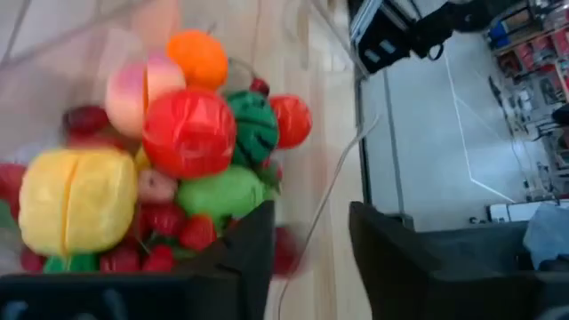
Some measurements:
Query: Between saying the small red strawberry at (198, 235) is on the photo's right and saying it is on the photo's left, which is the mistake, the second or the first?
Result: The first.
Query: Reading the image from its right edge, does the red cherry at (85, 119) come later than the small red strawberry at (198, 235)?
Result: Yes.
